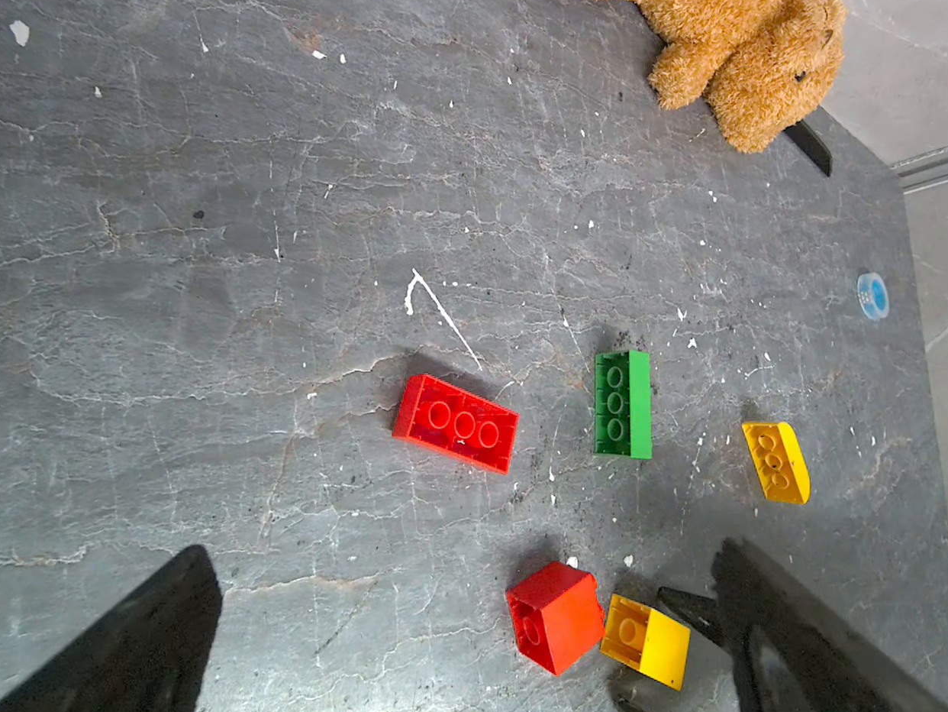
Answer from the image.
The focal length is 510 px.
[request] Left or right of the gripper: the green brick?
[reply] Right.
[request] Is the lego located at [463, 426] left or right of the gripper, and by how much?
[reply] 3 millimeters left.
[request] Is the lego located at [463, 426] still farther away than 110 millimeters along the line the tool tip is pointing? (yes/no)
[reply] Yes.
